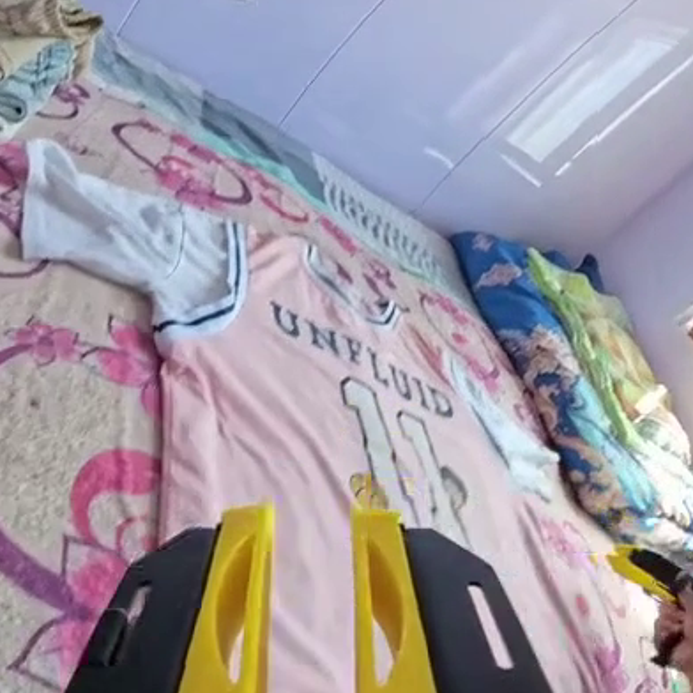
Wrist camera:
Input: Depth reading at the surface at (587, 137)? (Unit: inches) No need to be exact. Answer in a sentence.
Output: In this image, the depth of the surface at (587, 137) is roughly 73 in.
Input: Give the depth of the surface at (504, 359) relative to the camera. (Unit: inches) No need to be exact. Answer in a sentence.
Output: The estimated depth of the surface at (504, 359) from the camera is 54 in.
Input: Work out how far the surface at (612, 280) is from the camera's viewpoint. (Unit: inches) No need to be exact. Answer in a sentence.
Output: Measured from the camera, the surface at (612, 280) is 81 in away.
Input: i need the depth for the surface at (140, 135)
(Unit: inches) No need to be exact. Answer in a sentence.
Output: From the viewpoint of this photo, the surface at (140, 135) is 33 in away.
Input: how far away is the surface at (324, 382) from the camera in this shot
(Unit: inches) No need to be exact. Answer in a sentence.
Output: The image puts the surface at (324, 382) at a depth of 24 in.
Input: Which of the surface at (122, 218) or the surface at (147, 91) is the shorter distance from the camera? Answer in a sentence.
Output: The surface at (122, 218) and the surface at (147, 91) differ in depth, and the closer of them is the surface at (122, 218).
